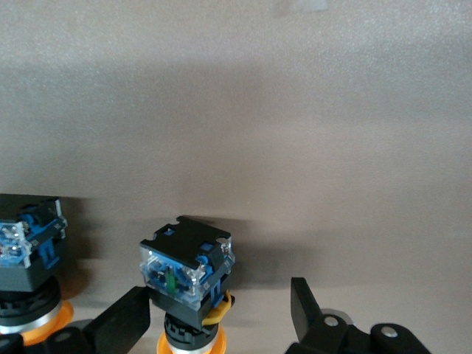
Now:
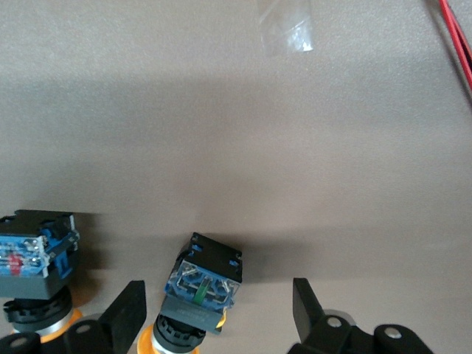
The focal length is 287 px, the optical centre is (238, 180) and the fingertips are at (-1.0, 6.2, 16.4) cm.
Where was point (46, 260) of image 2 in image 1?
[27, 249]
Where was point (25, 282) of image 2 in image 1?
[4, 273]
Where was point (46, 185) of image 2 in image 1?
[28, 166]
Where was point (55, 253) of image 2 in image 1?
[38, 241]
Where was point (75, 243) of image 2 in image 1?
[62, 231]
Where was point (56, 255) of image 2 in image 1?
[39, 243]
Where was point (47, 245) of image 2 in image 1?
[29, 233]
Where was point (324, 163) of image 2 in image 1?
[326, 159]
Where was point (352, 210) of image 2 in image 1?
[357, 209]
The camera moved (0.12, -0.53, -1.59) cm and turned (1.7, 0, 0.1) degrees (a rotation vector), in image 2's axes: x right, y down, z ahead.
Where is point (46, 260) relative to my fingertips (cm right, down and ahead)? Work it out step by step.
Same point in image 1: (27, 249)
Lens distortion: small
With the camera's turn undone = (27, 249) rotated by (-1.7, 0, -0.1) degrees = (26, 258)
Parallax in x = 26 - 46 = -20 px
Pixels from centre = 26 - 238 = -212 px
Depth = (focal length * move right - pixels from centre * move ahead) / parallax = (287 * 0.12 - (-212) * (-1.59)) / (-20) = (34.44 - 337.08) / (-20) = -302.64 / (-20) = 15.1 cm
Right of the camera = (x - centre x) * depth / focal length = (46 - 238) * 15.1 / 287 = -10.1 cm
Down from the camera = (y - centre y) * depth / focal length = (260 - 180) * 15.1 / 287 = 4.2 cm
Offset = (right, down, depth) - fingertips = (-10.1, 4.2, 15.1) - (-1.0, 6.2, 16.4) = (-9.1, -2.0, -1.3) cm
Between the fingers? no
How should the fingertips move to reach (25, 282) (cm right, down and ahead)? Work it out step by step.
Same point in image 1: (4, 273)
Lens distortion: small
With the camera's turn undone = (4, 273) rotated by (-1.7, 0, -0.1) degrees = (2, 283)
Parallax in x = 2 - 25 = -23 px
Pixels from centre = 2 - 238 = -236 px
Depth = (focal length * move right - pixels from centre * move ahead) / parallax = (287 * 0.12 - (-236) * (-1.59)) / (-23) = (34.44 - 375.24) / (-23) = -340.8 / (-23) = 14.8 cm
Right of the camera: about -11.1 cm
Down from the camera: about 5.4 cm
Offset = (right, down, depth) - fingertips = (-11.1, 5.4, 14.8) - (-1.0, 6.2, 16.4) = (-10.1, -0.8, -1.6) cm
Between the fingers? no
